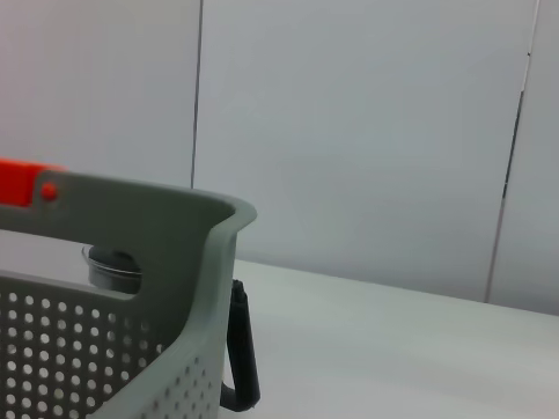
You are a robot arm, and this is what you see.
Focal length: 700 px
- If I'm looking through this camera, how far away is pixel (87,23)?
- approx. 83 centimeters
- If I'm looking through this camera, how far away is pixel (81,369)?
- approx. 38 centimeters
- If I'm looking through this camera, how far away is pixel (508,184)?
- approx. 83 centimeters
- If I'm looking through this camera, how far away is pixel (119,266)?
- approx. 48 centimeters
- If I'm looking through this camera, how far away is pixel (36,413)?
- approx. 40 centimeters
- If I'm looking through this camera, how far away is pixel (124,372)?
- approx. 38 centimeters
